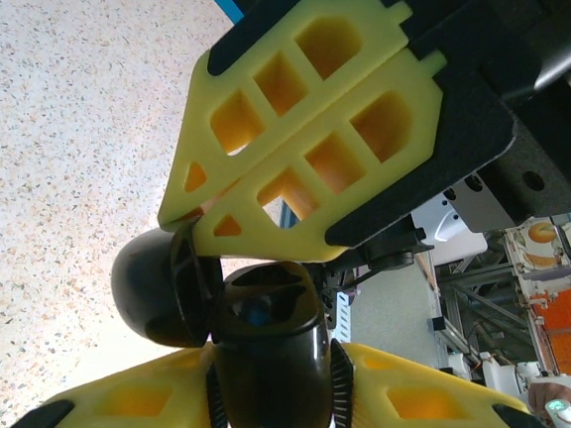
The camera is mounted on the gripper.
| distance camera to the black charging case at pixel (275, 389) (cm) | 7.2 |
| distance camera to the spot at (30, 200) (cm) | 24.5 |
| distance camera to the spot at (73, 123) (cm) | 28.9 |
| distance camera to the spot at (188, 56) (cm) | 43.6 |
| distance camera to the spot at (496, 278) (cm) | 350.5 |
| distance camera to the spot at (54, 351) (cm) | 22.8 |
